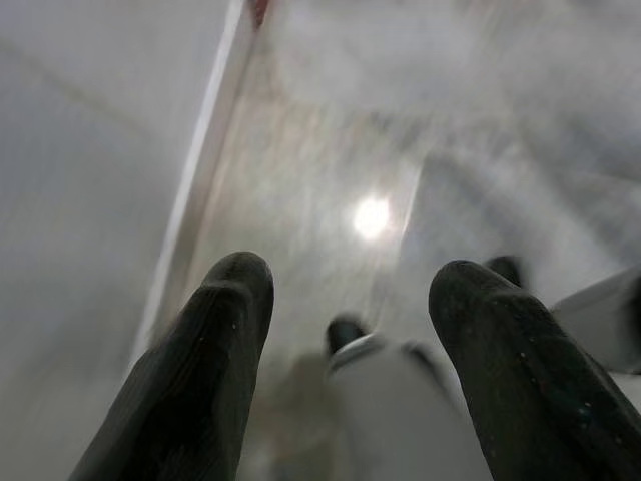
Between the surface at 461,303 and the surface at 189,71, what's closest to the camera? The surface at 461,303.
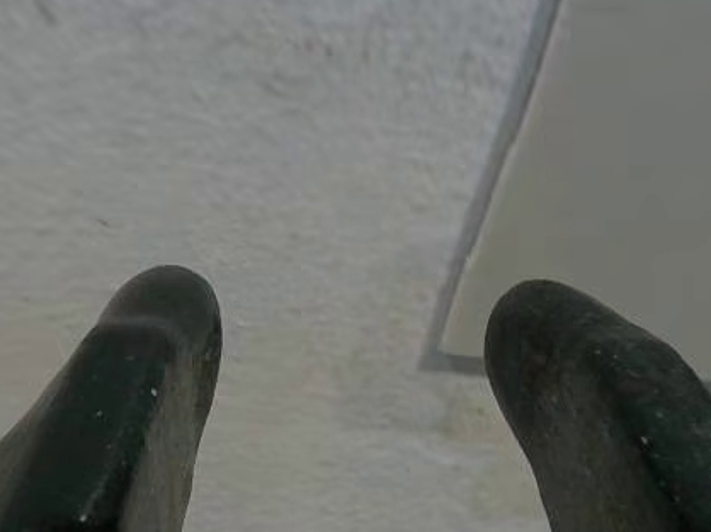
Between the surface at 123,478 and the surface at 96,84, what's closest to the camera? The surface at 123,478.
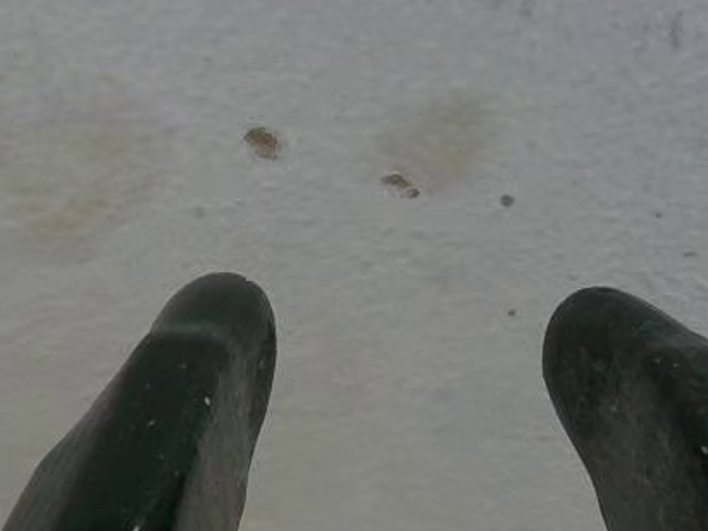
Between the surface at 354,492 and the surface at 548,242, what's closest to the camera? The surface at 548,242.
